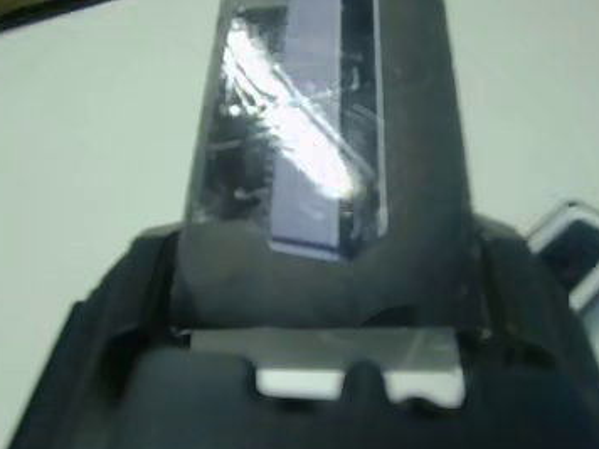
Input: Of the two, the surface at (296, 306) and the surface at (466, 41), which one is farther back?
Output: The farther one is the surface at (466, 41).
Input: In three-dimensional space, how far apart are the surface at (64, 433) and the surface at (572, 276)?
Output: About 0.264 m.
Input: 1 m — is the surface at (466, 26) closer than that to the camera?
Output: yes
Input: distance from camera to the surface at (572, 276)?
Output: 0.258 m from the camera.
